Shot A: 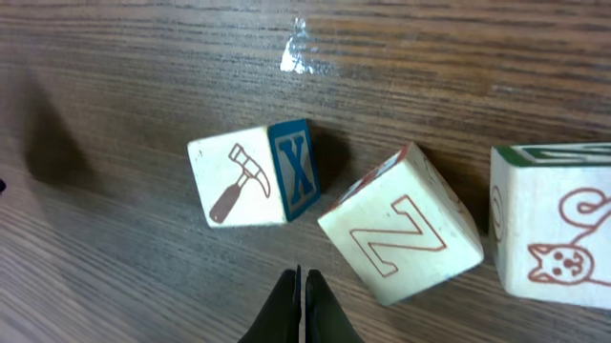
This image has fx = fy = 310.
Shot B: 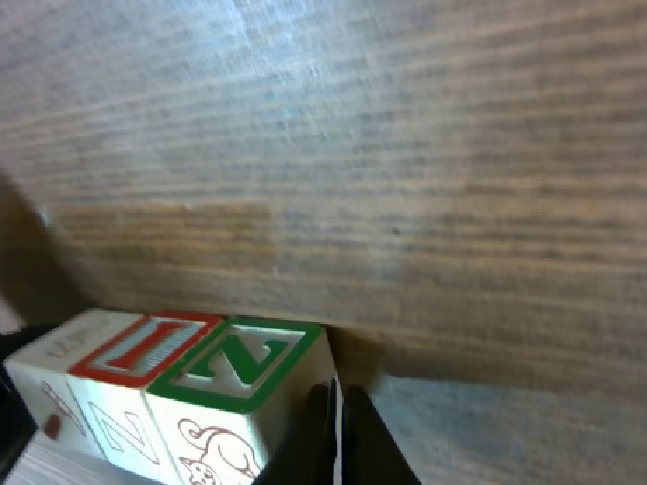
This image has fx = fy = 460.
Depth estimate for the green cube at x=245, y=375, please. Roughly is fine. 10 centimeters
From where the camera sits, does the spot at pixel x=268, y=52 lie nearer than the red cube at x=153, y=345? yes
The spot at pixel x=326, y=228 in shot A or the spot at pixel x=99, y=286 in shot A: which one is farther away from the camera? the spot at pixel x=99, y=286 in shot A
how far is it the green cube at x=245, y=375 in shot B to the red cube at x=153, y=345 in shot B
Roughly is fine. 3 centimeters
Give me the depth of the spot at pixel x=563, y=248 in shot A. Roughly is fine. 6 centimeters
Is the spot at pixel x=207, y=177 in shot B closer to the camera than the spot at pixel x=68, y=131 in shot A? yes
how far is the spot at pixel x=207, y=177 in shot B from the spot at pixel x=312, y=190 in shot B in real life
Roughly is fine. 3 centimeters
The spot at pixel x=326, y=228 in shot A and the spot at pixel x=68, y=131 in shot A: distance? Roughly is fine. 16 centimeters
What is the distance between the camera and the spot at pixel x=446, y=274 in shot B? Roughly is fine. 8 centimeters
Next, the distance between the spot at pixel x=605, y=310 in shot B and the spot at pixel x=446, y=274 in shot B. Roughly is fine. 3 centimeters
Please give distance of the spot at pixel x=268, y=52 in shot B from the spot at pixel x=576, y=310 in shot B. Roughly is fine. 7 centimeters
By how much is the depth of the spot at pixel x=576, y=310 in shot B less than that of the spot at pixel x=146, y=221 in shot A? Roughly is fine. 8 centimeters
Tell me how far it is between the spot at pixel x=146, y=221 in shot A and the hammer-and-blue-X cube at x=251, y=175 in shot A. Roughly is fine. 10 centimeters
